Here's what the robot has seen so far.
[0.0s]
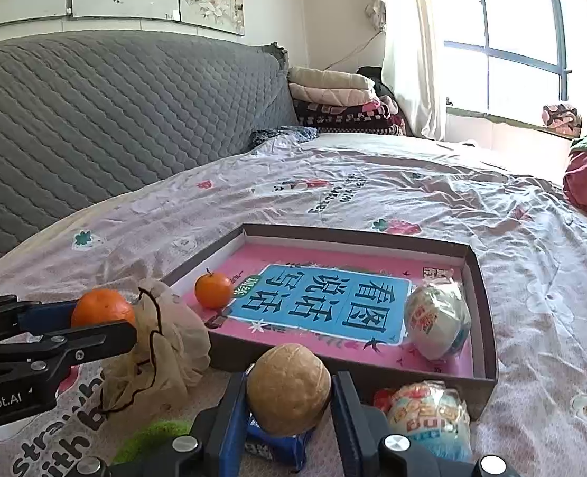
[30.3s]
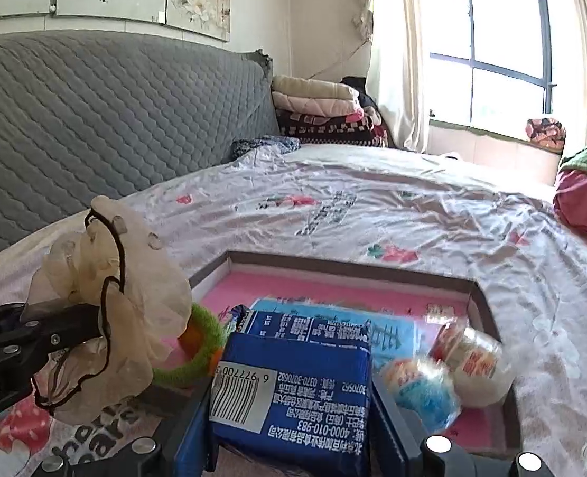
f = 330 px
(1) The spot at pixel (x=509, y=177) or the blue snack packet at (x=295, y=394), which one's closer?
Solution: The blue snack packet at (x=295, y=394).
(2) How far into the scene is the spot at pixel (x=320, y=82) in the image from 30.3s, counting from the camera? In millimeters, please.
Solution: About 1814 mm.
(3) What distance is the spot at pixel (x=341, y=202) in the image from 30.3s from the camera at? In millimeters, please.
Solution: About 653 mm.
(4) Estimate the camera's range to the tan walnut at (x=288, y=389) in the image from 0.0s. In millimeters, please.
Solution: About 97 mm.
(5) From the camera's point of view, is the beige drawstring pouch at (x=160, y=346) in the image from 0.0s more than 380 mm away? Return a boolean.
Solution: False
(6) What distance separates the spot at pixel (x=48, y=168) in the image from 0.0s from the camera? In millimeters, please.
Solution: About 625 mm.
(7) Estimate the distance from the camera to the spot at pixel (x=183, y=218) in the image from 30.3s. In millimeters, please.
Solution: About 576 mm.
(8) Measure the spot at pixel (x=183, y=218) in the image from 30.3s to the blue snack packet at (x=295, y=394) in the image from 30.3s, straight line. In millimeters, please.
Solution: About 534 mm.
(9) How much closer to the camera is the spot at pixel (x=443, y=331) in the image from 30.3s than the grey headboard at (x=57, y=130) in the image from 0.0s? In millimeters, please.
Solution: 427 mm.
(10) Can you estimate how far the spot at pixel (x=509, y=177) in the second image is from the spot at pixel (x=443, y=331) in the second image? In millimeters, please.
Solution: About 1407 mm.
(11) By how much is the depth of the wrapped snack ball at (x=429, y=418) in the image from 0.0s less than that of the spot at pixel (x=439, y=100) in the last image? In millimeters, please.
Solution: 2814 mm.
